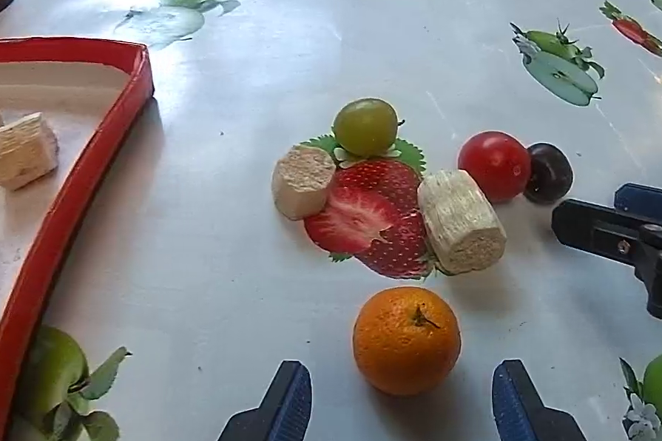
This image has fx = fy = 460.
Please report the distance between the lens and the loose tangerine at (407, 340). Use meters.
0.13 meters.
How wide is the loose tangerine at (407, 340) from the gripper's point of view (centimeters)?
3 centimeters or so.
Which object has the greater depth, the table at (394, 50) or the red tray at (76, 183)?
The table lies farther out.
